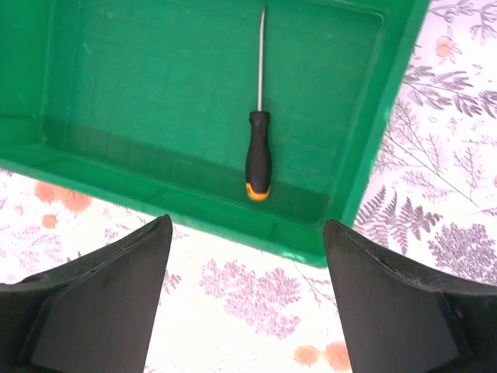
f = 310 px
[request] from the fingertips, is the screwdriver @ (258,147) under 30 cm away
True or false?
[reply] true
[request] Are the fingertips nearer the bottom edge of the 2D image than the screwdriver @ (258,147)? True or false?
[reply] true
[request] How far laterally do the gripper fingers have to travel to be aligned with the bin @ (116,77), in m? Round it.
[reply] 0.14 m to the left
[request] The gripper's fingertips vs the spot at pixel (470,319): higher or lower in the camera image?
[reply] higher
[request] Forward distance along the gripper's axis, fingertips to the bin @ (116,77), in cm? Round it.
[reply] approx. 22 cm
